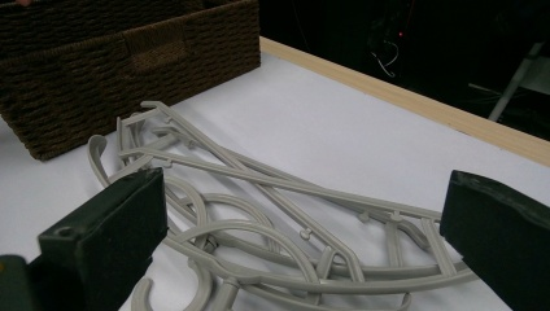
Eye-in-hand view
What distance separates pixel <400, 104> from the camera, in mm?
473 mm
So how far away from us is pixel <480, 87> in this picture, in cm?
151.5 cm
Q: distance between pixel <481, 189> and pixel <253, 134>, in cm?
32.7 cm
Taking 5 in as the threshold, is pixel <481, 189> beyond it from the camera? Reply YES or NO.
NO
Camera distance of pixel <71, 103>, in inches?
13.4 in
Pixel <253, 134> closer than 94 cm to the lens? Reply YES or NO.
YES
